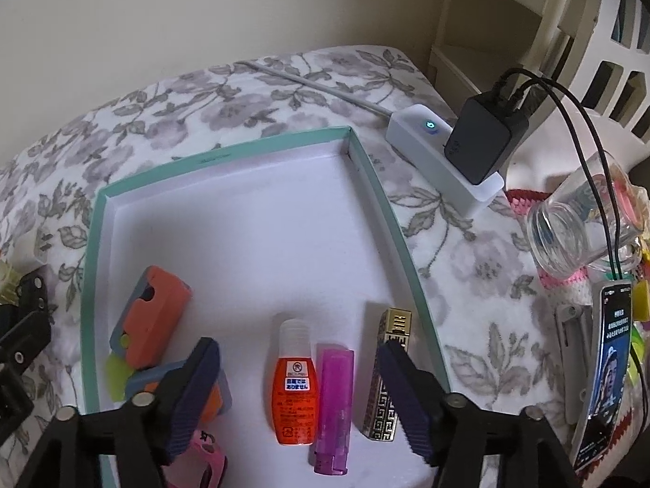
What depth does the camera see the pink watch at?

The camera is 5.4 in from the pink watch.

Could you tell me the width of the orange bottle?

Something like 1.0 in.

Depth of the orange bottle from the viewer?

About 6.0 in.

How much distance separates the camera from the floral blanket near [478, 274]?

Estimated at 7.6 in.

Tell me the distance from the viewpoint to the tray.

Its depth is about 8.4 in.

